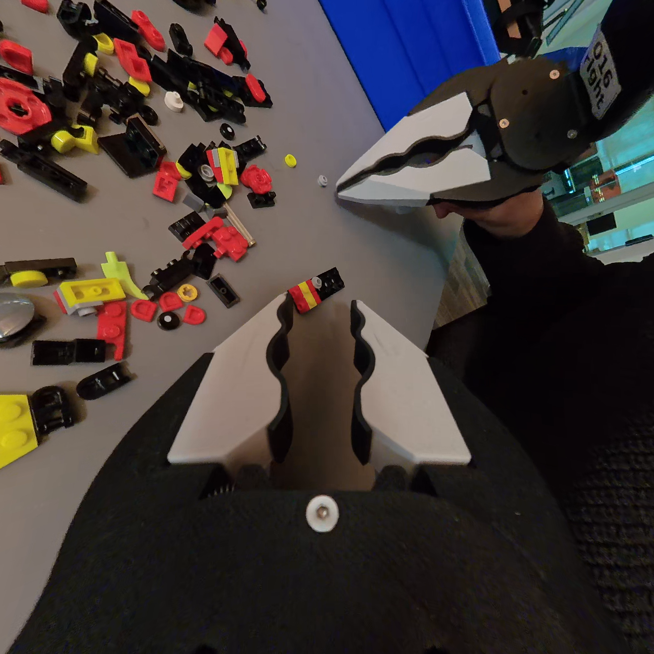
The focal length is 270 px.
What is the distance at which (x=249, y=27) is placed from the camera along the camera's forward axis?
0.191 metres

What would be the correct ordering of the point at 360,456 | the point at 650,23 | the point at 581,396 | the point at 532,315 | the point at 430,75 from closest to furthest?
the point at 360,456 < the point at 650,23 < the point at 581,396 < the point at 430,75 < the point at 532,315

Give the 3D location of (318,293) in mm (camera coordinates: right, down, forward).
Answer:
(-6, -21, 175)

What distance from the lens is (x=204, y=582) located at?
0.138 feet

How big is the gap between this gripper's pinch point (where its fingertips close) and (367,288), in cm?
7.9

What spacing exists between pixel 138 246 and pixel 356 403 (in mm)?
110

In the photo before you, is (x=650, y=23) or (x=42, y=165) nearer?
(x=42, y=165)

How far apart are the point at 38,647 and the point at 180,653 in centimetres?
2.2

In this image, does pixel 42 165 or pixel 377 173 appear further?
pixel 377 173

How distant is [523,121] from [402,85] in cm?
15.5

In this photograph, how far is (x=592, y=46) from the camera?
15.5cm

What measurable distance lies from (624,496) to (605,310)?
140mm

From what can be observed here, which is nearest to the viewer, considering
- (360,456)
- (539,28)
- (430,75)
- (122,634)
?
(122,634)

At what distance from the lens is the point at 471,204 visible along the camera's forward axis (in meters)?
0.189

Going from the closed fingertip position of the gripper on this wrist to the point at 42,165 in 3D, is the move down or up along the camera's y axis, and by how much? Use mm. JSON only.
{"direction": "up", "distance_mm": 42}

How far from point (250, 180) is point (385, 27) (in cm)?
24.0

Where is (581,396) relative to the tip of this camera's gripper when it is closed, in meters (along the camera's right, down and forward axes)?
(0.159, 0.058, 0.019)

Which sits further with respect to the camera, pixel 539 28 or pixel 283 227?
pixel 539 28

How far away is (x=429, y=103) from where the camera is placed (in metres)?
0.186

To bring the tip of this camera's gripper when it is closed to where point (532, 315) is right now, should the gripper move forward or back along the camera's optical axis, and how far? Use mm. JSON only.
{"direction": "forward", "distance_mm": 142}

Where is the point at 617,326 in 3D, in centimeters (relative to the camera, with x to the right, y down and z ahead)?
(20.0, -0.1, 18.9)

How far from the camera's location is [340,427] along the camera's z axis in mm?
170

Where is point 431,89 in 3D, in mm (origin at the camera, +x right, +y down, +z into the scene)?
(101, -228, 264)

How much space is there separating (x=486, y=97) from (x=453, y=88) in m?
0.023

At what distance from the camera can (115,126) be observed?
11.9 centimetres

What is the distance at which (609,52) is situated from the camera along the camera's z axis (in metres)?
0.144

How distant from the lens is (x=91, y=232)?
0.345 ft
